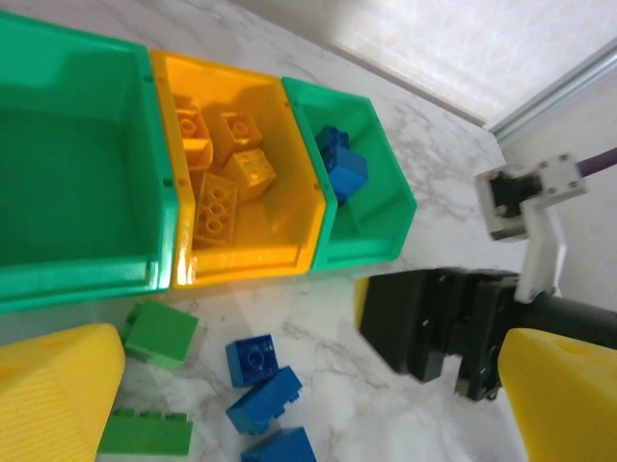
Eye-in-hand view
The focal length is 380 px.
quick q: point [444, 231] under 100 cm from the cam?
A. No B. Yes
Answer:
B
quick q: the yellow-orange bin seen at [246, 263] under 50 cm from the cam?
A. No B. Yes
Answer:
B
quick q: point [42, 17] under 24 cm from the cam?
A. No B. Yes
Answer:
A
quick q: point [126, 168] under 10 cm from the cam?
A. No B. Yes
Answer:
A
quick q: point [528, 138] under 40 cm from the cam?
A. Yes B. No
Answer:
B
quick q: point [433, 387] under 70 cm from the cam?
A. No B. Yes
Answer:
B
